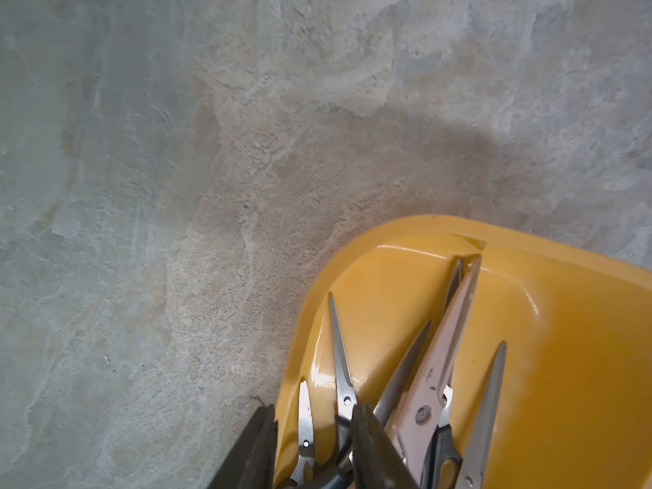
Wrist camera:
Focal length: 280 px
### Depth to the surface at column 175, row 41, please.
I'd estimate 5.7 in.

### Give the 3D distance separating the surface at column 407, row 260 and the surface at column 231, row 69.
That's roughly 5.3 in.

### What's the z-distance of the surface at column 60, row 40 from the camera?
I'd estimate 5.5 in.

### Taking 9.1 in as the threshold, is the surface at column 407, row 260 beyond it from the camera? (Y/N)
N

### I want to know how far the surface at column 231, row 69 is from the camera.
About 5.8 in.

